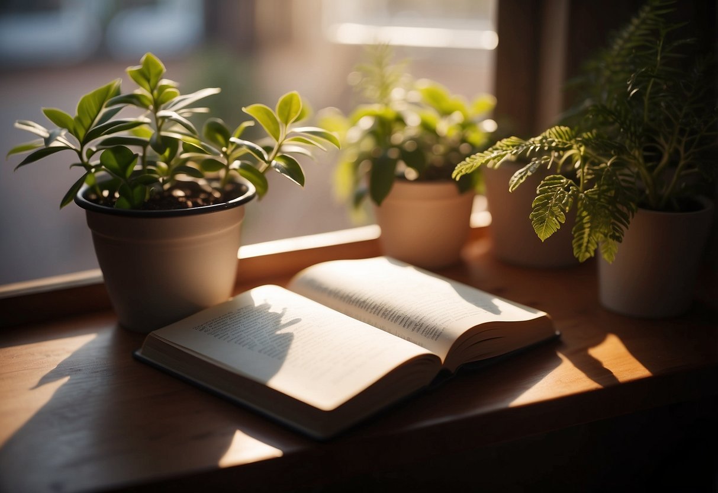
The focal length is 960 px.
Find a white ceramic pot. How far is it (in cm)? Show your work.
Pixel: (166, 258)
Edges: (101, 269), (239, 245)
Apparent size = sqrt((239 - 101)**2 + (269 - 245)**2) = 140 px
Physical size ~ 10.7 cm
Distance = focal length * physical size / apparent size = 960 * 10.7 / 140 = 73.4 cm
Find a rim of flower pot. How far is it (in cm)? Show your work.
Pixel: (167, 212)
Edges: (77, 205), (256, 195)
Apparent size = sqrt((256 - 77)**2 + (205 - 195)**2) = 179 px
Physical size ~ 13.4 cm
Distance = focal length * physical size / apparent size = 960 * 13.4 / 179 = 71.9 cm
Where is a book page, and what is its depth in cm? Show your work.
Pixel: (293, 345)
Edges: (153, 333), (437, 370)
Apparent size = sqrt((437 - 153)**2 + (370 - 333)**2) = 286 px
Physical size ~ 20.5 cm
Distance = focal length * physical size / apparent size = 960 * 20.5 / 286 = 68.8 cm
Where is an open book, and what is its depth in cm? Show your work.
Pixel: (341, 340)
Edges: (138, 357), (549, 317)
Apparent size = sqrt((549 - 138)**2 + (357 - 317)**2) = 413 px
Physical size ~ 30.2 cm
Distance = focal length * physical size / apparent size = 960 * 30.2 / 413 = 70.2 cm
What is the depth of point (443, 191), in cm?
88.4
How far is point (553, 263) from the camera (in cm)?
91.9
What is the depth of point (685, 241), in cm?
76.5
